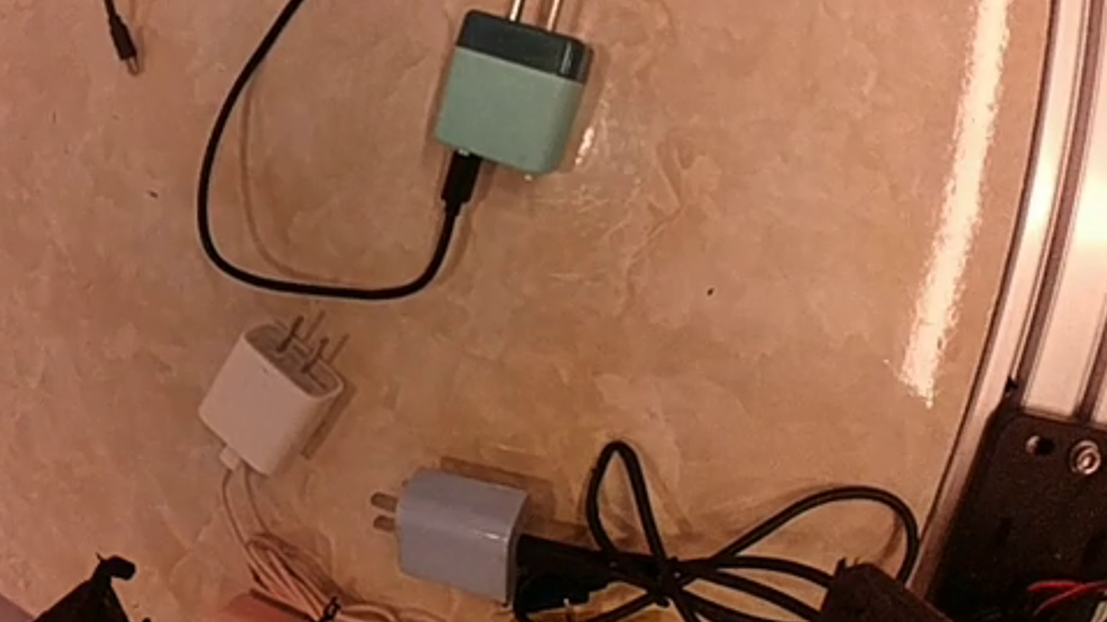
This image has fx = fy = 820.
> Trading the positions of the plug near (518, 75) and the white charger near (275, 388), which of them, the white charger or the plug, moves to the right?
the white charger
> Which way, right or left in the camera's view, would the white charger move if kicked on the side turned away from the plug?
right
> A graduated filter darkens the photo progressively toward its top edge. Which of the white charger or the plug gets darkened more?
the plug
